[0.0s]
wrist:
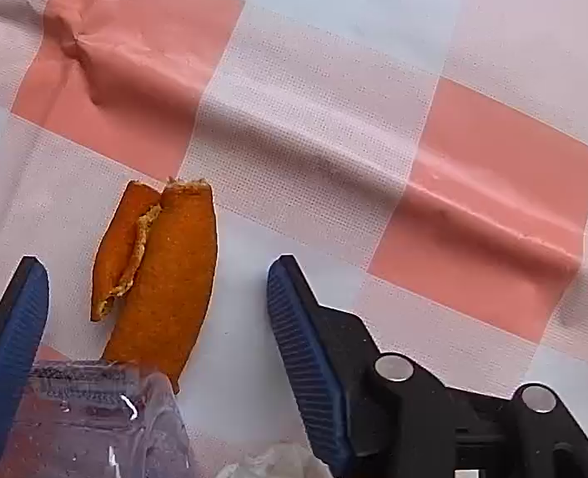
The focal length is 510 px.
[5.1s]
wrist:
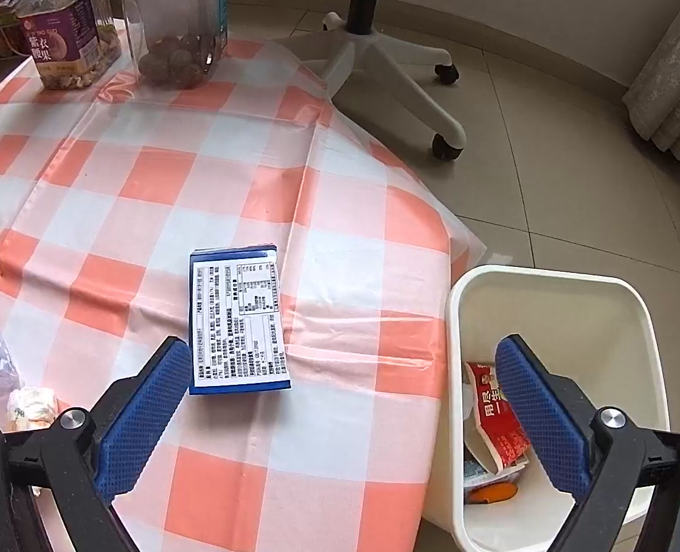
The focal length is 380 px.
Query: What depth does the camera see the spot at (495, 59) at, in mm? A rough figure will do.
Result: Approx. 991 millimeters
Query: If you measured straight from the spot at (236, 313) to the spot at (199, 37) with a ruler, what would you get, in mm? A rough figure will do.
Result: Approx. 279 millimeters
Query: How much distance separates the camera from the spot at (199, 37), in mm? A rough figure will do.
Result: Approx. 297 millimeters
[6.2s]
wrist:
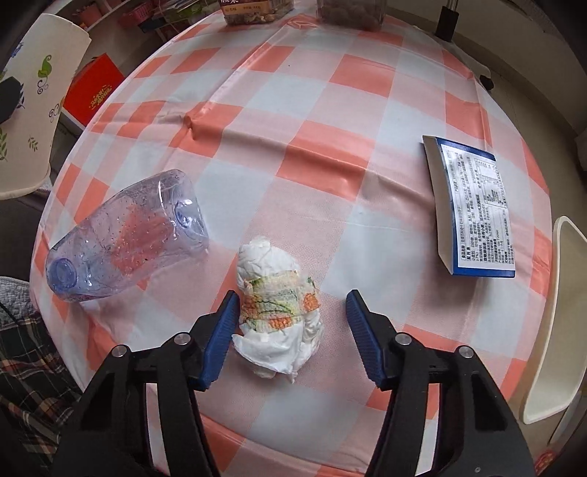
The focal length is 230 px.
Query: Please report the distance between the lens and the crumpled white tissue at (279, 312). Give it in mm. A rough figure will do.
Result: Approx. 102 millimeters
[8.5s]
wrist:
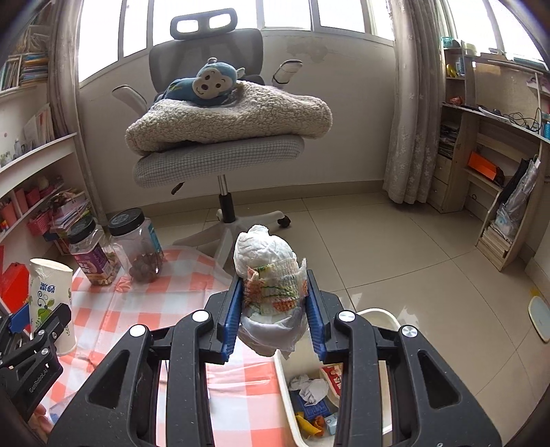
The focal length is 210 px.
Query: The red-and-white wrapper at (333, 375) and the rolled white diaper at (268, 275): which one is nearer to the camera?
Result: The rolled white diaper
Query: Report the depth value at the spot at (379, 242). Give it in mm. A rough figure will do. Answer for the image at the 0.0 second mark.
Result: Approx. 130 millimeters
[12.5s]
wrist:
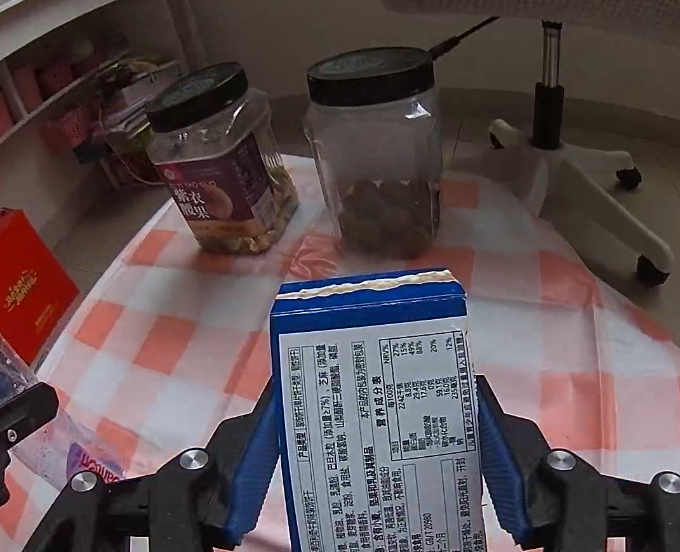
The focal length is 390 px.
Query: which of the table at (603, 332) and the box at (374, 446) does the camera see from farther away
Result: The table
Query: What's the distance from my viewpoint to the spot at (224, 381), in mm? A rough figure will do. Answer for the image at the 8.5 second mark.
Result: Approx. 249 millimeters
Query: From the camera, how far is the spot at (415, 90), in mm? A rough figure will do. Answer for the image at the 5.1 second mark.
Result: Approx. 631 millimeters
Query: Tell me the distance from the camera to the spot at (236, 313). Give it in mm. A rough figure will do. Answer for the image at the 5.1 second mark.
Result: Approx. 214 millimeters
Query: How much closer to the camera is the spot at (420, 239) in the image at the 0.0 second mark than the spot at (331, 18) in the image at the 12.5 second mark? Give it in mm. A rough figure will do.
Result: 831 millimeters
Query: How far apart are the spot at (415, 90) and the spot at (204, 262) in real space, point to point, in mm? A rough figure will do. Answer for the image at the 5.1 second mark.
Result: Approx. 573 millimeters
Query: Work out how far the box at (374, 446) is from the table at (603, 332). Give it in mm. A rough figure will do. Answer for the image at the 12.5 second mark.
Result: Approx. 223 millimeters
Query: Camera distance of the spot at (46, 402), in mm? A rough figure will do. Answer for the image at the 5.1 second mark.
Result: Approx. 172 millimeters
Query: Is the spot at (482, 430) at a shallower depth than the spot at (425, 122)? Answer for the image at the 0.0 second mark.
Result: Yes
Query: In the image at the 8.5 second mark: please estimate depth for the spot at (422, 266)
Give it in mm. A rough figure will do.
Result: Approx. 754 millimeters
